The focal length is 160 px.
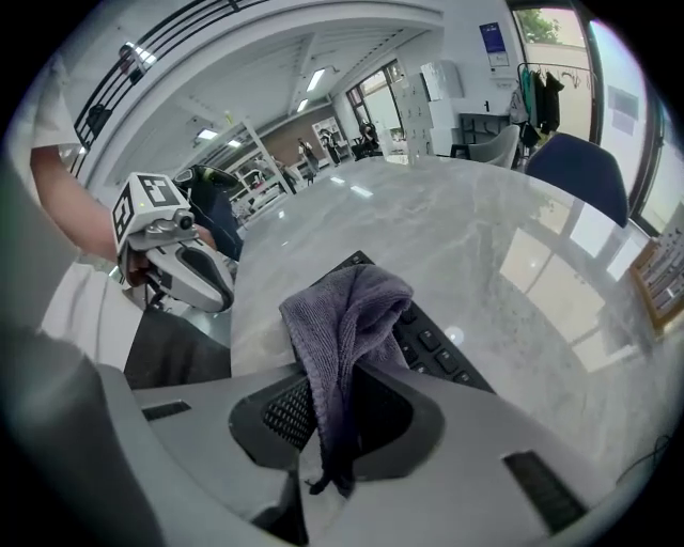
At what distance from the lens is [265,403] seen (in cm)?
5.1

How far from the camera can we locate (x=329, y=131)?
3.969 meters

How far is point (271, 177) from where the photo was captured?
1965mm

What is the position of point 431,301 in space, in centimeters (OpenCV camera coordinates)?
(9.0, 2.3, 15.0)

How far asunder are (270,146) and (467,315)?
6.184 meters

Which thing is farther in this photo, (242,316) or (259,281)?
(259,281)

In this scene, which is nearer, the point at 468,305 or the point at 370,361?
the point at 370,361

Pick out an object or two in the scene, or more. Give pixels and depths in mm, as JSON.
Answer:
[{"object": "cloth", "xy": [345, 331], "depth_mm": 95}, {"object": "keyboard", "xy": [433, 343], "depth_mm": 106}]

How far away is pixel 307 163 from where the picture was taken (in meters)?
4.514

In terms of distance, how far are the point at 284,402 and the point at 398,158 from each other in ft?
2.284

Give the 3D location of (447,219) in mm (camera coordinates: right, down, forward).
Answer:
(159, -90, 211)

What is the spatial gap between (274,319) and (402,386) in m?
0.199

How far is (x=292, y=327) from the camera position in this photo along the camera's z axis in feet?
0.311

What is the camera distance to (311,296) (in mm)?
102

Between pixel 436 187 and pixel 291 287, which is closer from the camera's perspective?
pixel 291 287

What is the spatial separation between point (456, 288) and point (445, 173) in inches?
13.08

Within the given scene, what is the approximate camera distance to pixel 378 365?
89mm

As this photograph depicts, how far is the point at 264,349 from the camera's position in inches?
7.54
